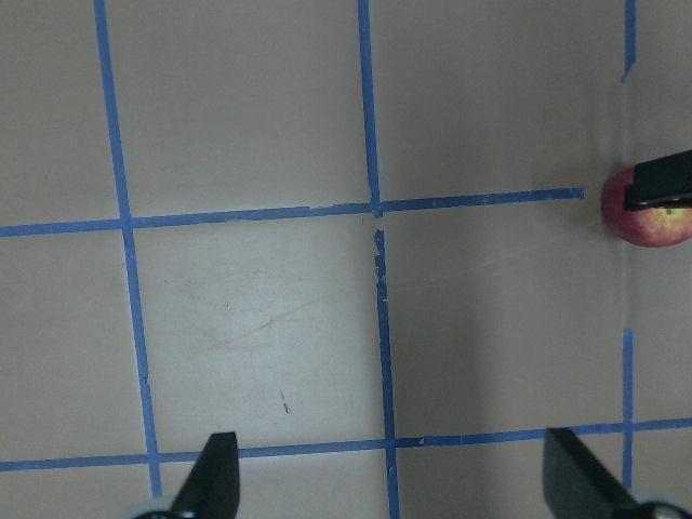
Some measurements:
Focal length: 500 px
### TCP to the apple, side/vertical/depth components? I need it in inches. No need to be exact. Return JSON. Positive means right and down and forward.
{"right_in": 9, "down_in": -2, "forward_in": 11}

